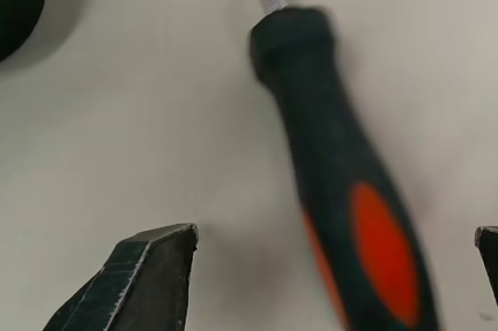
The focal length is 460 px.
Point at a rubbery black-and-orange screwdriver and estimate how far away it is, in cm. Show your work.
Location: (348, 228)
Edge pixels: (295, 172), (371, 145)
Size in pixels = sqrt((371 - 295)**2 + (172 - 145)**2) = 81 px
Real size ~ 1.9 cm
Depth = focal length * real size / size in pixels = 460 * 1.9 / 81 = 10.8 cm
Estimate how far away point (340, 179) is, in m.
0.103
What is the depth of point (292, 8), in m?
0.110
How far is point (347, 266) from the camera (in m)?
0.102
